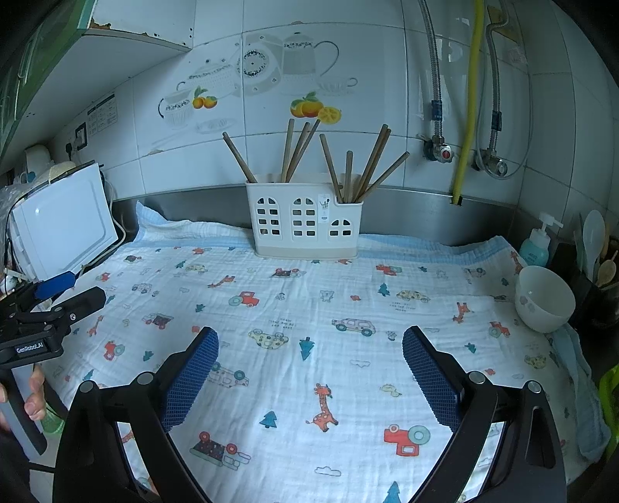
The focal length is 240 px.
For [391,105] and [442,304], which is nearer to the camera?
[442,304]

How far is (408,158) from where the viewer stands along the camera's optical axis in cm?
41.8

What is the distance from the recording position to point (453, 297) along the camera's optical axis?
323 millimetres

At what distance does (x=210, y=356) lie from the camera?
0.322 feet

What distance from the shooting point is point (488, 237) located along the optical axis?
0.446 meters

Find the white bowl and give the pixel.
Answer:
(545, 297)

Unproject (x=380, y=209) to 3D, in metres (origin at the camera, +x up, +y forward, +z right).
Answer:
(0.109, 0.462, 0.145)

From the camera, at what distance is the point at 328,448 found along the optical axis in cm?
16.5

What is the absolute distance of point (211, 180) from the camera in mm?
497

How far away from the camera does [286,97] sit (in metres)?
0.384

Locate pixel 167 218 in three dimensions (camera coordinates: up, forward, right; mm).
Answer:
(117, 539, -370)

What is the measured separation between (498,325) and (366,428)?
0.250 metres

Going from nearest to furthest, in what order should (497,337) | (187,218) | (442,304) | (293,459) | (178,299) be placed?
(293,459), (497,337), (442,304), (178,299), (187,218)

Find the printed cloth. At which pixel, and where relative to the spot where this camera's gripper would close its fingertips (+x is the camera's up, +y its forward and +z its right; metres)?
(293, 378), offset (-0.086, 0.102, -0.017)

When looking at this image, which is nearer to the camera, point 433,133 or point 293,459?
point 293,459

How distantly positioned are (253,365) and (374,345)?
14.2 cm

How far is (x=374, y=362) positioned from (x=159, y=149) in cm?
63.4

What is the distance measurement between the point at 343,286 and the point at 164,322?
0.910 ft

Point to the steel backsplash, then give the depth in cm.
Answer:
(406, 209), 45.1 cm

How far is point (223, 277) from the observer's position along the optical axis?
38.9 cm
